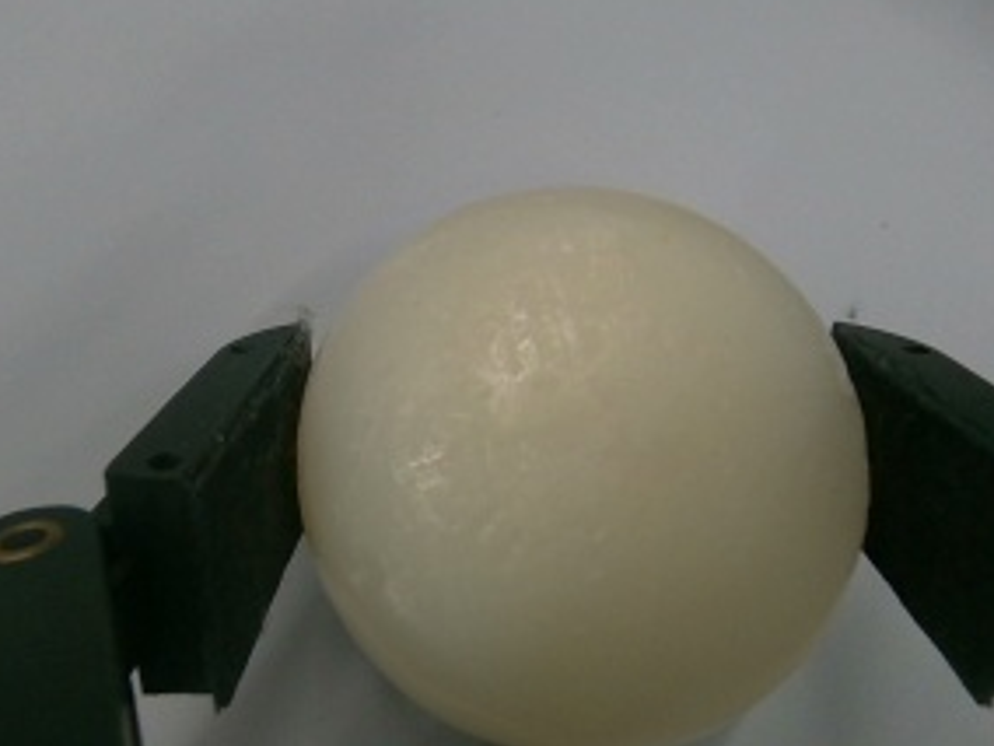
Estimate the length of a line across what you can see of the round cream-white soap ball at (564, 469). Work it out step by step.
Physical size ~ 5.9 cm
Opposite edges: (302, 469), (866, 469)
Apparent size = 866 - 302 = 564 px
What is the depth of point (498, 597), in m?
0.069
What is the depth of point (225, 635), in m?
0.071
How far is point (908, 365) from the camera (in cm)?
8.4
